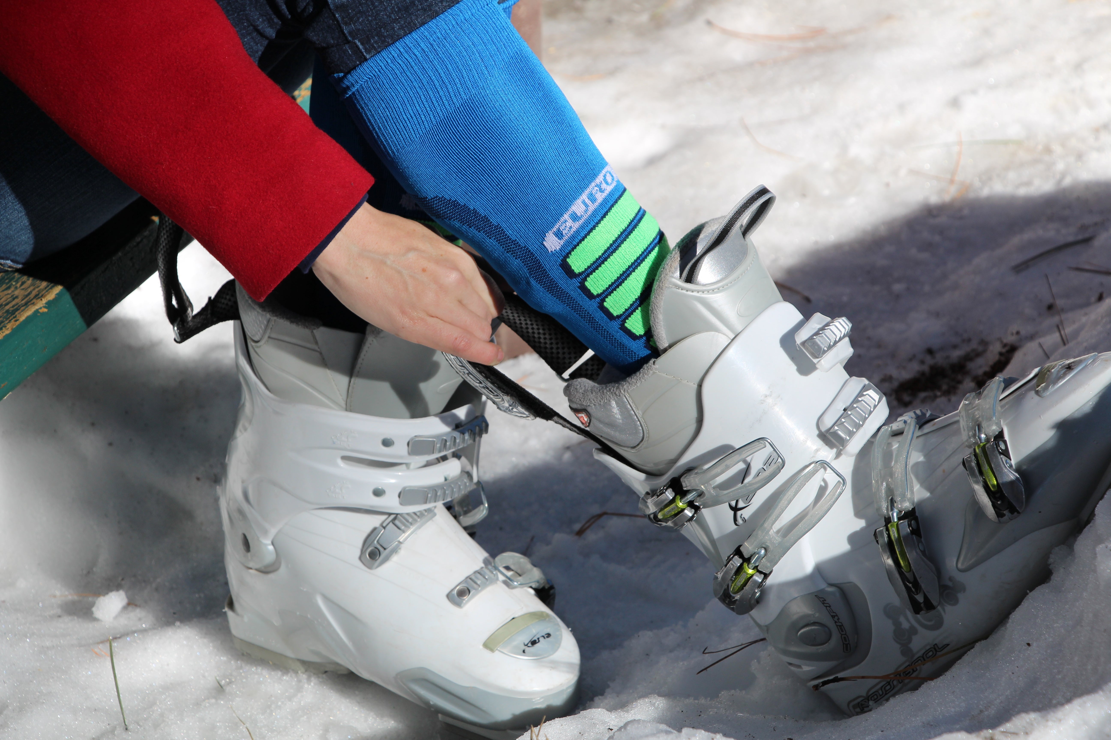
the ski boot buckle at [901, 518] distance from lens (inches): 23.3
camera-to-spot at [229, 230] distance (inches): 21.0
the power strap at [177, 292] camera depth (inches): 27.2
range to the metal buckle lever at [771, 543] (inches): 23.9
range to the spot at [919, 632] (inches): 23.8
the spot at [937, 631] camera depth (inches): 23.6
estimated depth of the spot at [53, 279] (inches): 28.3
